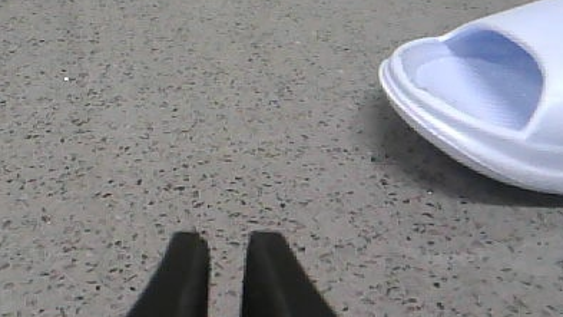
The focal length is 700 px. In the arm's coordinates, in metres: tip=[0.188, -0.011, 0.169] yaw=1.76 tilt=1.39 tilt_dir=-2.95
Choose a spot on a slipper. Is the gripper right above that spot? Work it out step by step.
Slipper: pixel (553, 95)
Spot straight below the gripper: below the image
Error right in the image ≈ 0.109 m
Error up in the image ≈ 0.114 m
Image right, in the arm's axes = (cos(yaw), sin(yaw)) = (cos(1.76), sin(1.76)) = (-0.188, 0.982)
Image up, in the arm's axes = (-sin(yaw), cos(yaw)) = (-0.982, -0.188)
Move = error right × image right + error up × image up = 0.109 × (-0.188, 0.982) + 0.114 × (-0.982, -0.188) = (-0.132, 0.086) m
Target = tip + move = (0.188, -0.011) + (-0.132, 0.086) = (0.056, 0.075) m
Length of the move = √((-0.132)² + 0.086²) = 0.158 m
Lined up (within 0.02 m)? 0.158 ≥ 0.02, so no
